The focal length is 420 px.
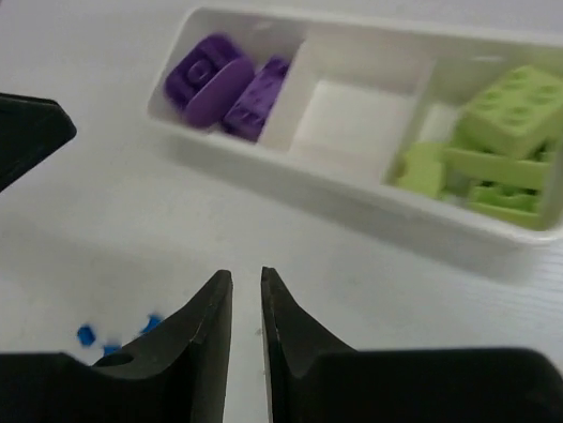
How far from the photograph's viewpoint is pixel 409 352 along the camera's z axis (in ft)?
0.11

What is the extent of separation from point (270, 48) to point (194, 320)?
0.878ft

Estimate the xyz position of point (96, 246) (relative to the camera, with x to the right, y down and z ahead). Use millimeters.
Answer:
(-170, 33, 380)

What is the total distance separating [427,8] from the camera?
0.30m

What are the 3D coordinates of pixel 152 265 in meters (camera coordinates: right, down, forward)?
(-0.108, 0.045, 0.347)

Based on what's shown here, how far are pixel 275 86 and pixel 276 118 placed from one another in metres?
0.03

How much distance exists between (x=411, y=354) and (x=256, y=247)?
278mm

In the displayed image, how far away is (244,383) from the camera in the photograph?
286mm

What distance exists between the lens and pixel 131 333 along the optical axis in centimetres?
33.8

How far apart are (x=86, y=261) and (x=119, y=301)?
0.06 metres

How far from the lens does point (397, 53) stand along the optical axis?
25.6cm

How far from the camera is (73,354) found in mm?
358

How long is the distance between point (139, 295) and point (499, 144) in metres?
0.28

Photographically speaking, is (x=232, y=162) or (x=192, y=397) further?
(x=232, y=162)

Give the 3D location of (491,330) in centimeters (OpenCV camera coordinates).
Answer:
(11.6, 6.5, 23.5)

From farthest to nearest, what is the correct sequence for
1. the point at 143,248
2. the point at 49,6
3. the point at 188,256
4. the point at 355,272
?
the point at 49,6, the point at 143,248, the point at 188,256, the point at 355,272

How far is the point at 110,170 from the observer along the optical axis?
0.40 metres

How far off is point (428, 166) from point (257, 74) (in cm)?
13.7

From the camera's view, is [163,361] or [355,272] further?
[355,272]

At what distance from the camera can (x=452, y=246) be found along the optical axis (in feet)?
0.84

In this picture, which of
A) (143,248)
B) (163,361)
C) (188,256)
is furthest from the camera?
(143,248)

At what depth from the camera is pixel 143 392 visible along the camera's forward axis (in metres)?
0.04

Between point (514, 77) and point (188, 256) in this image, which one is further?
point (188, 256)
